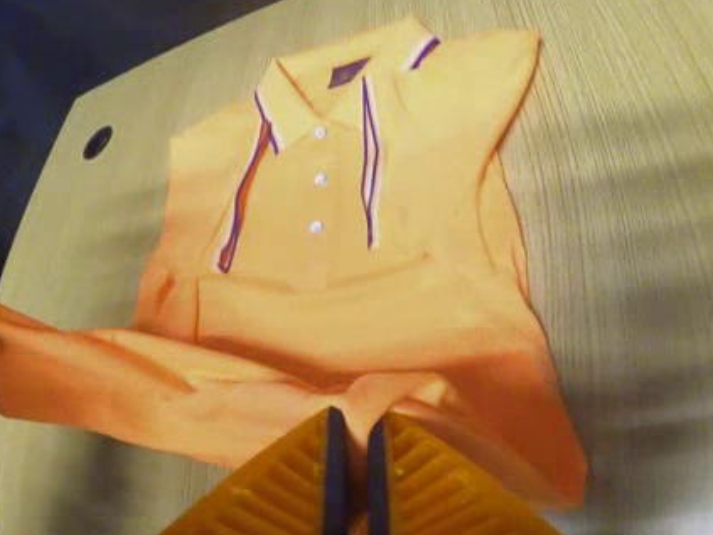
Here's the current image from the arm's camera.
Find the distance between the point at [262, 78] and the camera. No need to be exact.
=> 49 cm
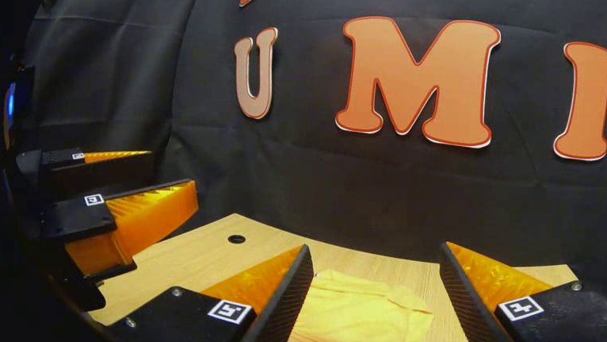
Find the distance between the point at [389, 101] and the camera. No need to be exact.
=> 49 cm
